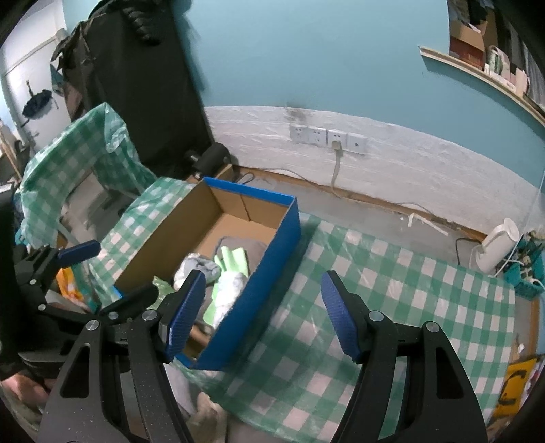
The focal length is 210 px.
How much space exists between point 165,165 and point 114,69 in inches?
21.73

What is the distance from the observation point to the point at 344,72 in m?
0.565

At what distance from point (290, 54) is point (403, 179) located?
68.2 centimetres

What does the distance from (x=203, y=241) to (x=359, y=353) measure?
17.88 inches

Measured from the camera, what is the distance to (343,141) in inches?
31.01

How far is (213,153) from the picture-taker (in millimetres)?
1054

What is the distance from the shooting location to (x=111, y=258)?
1.620ft

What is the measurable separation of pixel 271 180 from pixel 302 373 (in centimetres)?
100.4

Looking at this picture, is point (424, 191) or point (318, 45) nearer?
point (318, 45)

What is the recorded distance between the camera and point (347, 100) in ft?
2.116

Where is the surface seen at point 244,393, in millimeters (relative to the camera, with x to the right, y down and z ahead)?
(-31, 270, 247)

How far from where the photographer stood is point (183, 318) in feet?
0.265

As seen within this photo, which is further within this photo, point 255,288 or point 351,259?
point 351,259

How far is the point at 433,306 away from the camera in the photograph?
0.926 ft

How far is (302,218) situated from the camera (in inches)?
17.83

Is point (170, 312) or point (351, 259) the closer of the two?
point (170, 312)

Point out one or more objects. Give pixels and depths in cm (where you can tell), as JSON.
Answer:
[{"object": "white appliance", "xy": [497, 247]}, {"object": "counter", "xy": [391, 283], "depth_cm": 33.4}]

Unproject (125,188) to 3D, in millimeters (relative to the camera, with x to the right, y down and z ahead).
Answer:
(-564, -131, 721)
